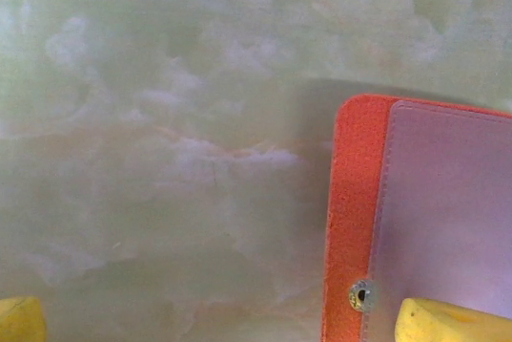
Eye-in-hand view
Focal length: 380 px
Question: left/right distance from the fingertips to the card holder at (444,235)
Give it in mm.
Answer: 65mm to the right

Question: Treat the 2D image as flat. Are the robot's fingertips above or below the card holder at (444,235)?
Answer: below

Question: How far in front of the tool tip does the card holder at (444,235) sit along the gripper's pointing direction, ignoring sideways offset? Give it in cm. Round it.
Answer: 2cm

